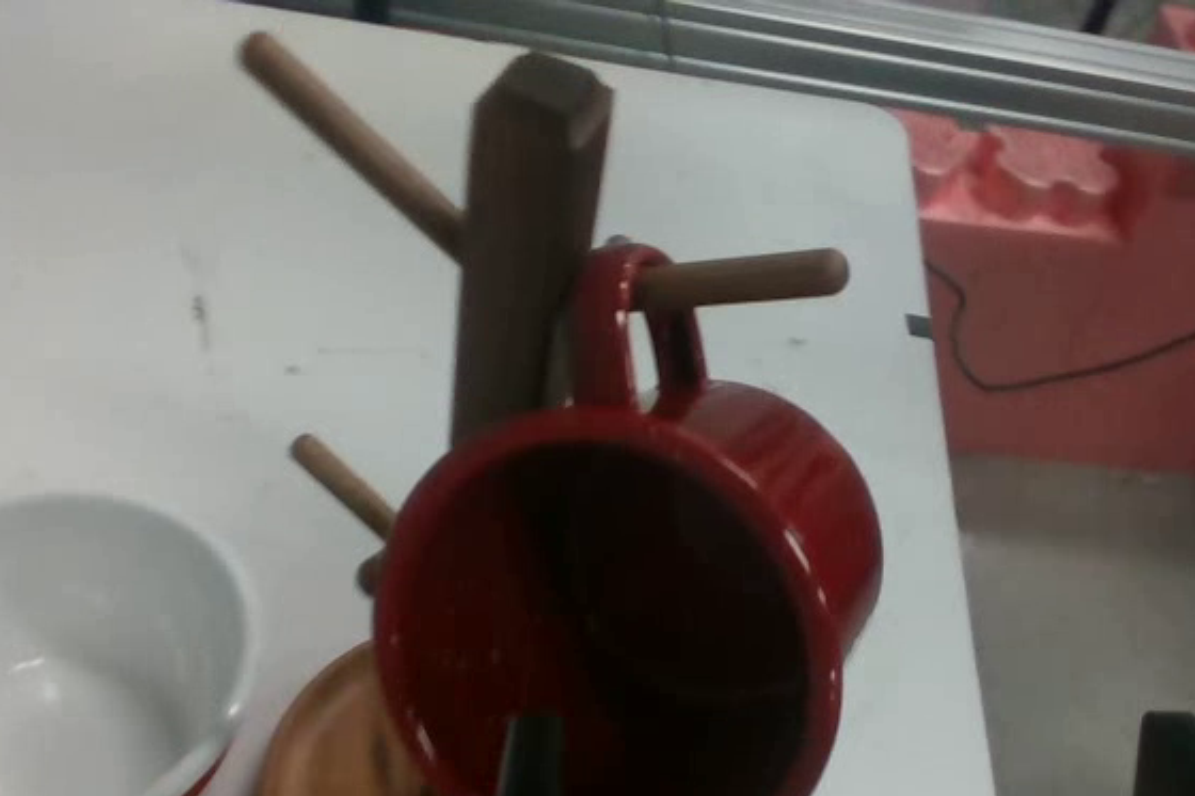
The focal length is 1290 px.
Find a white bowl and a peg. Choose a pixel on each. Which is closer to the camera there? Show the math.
White bowl: pixel (69, 683), depth: about 50.6 cm
Peg: pixel (743, 278), depth: about 25.6 cm
Comparison: 25.6 < 50.6
Closer: peg
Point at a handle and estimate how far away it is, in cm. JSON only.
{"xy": [617, 321], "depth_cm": 26.1}
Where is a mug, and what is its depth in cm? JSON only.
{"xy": [626, 641], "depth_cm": 33.5}
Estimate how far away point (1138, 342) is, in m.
1.33
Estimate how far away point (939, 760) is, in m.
0.55
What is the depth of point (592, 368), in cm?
26.1
